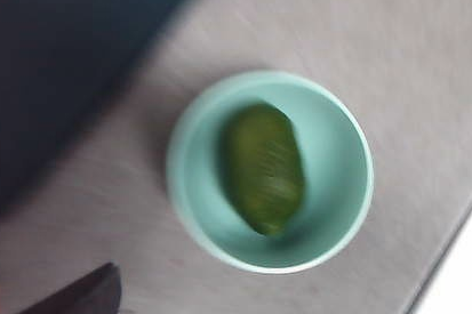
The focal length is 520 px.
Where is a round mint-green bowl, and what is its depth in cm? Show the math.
Pixel: (333, 144)
Opposite edges: (270, 71), (270, 272)
Size in pixels = 272 − 71 = 201 px
True size ≈ 12.5 cm
Distance = focal length × true size / size in pixels = 520 × 12.5 / 201 = 32.3 cm
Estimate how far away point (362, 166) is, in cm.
33.0
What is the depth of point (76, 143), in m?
0.353
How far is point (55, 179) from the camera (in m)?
0.348
